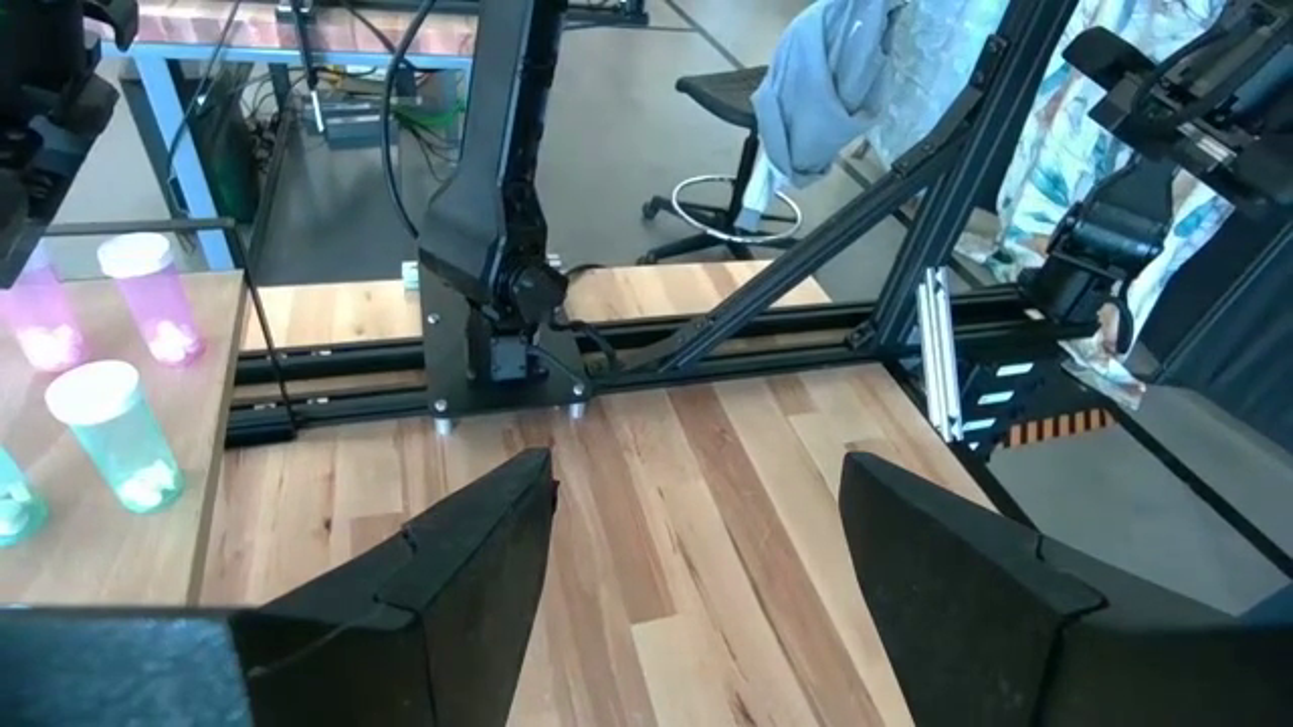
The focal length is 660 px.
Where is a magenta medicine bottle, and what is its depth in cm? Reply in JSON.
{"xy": [136, 259], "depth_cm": 29.6}
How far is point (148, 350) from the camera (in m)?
0.330
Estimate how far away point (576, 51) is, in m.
3.474
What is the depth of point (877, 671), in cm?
40.9
